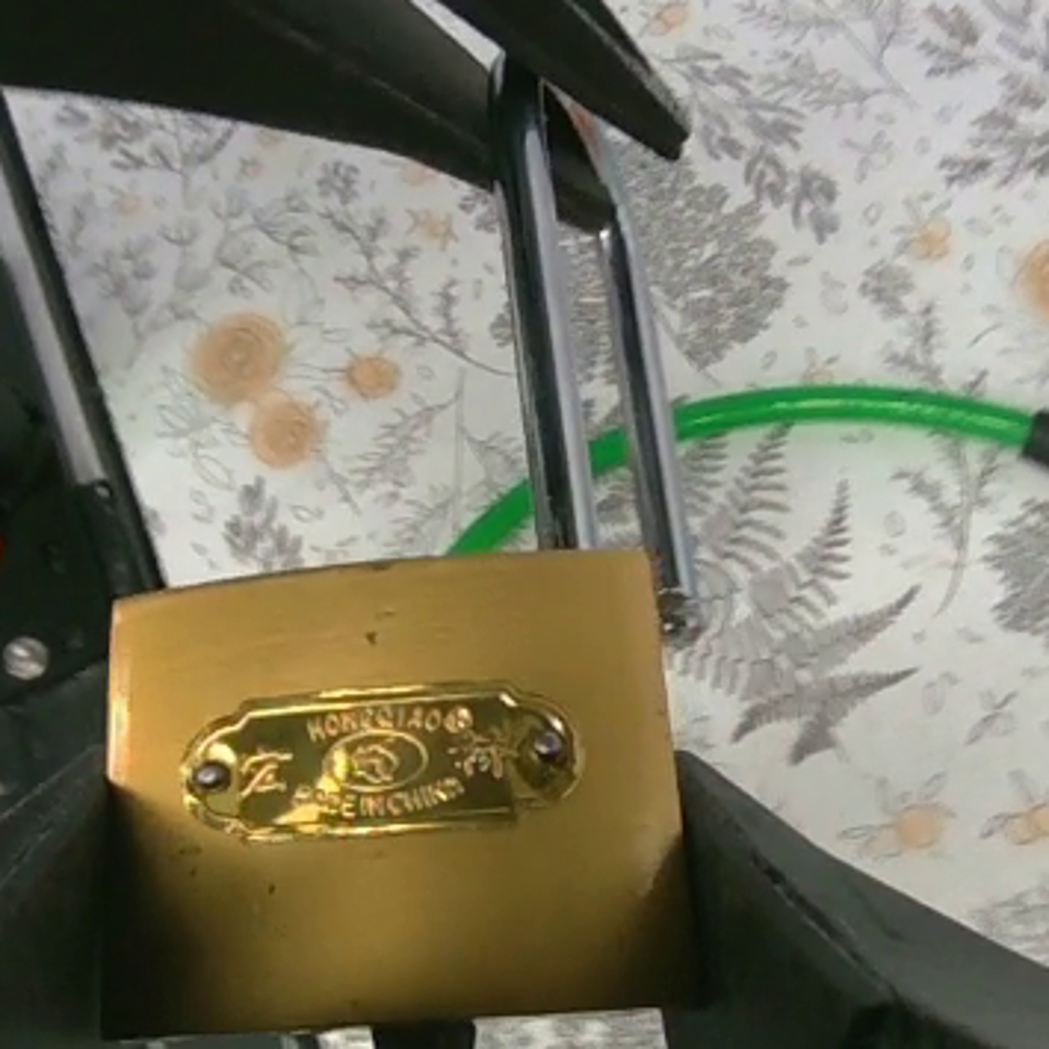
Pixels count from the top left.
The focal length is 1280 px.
Tell me how wide the brass padlock is. Use a full sentence.
=> The physical width of the brass padlock comes out to 5.3cm.
Work out how far the brass padlock is from the camera's viewpoint. Use a full sentence.
=> The range from the camera to the brass padlock is 12.2cm.
